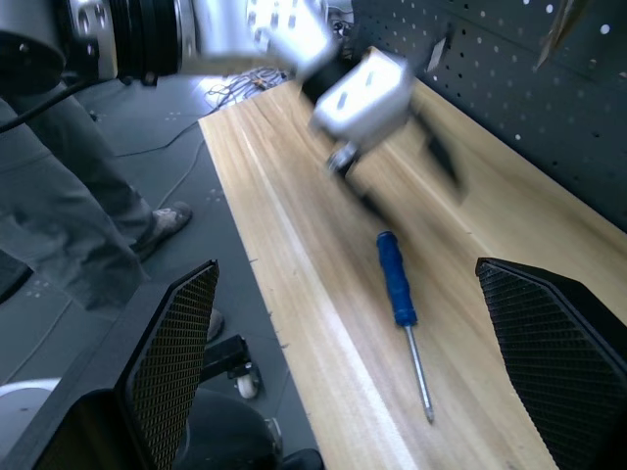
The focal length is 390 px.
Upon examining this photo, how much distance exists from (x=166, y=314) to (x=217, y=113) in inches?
20.13

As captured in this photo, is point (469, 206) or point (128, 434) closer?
point (128, 434)

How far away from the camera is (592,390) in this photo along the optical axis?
2.46 inches

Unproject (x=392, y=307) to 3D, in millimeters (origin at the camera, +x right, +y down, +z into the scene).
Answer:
(65, 58, 299)

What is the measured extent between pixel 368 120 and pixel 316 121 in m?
0.033

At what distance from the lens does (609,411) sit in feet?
0.194

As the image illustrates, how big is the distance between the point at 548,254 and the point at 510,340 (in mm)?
263

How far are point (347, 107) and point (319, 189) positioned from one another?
7.12 inches

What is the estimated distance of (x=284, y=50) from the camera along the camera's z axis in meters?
0.247

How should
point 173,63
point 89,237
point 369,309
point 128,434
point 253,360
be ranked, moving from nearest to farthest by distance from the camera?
1. point 128,434
2. point 173,63
3. point 369,309
4. point 89,237
5. point 253,360

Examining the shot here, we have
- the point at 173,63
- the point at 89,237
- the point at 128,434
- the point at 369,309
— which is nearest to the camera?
the point at 128,434

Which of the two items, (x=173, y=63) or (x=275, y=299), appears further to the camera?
(x=275, y=299)

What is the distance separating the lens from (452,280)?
30.5cm

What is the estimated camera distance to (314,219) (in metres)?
0.372

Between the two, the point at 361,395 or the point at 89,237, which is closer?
the point at 361,395

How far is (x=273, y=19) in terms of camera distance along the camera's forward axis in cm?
24.1

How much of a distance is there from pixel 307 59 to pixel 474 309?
214 millimetres

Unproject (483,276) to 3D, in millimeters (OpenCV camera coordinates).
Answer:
(46, 11, 101)

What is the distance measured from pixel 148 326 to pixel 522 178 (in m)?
0.378

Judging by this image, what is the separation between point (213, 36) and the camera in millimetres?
249

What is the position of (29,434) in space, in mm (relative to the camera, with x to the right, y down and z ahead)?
(-38, 27, 51)

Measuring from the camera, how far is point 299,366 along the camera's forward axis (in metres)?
0.283

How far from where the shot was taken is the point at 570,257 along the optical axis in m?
0.302
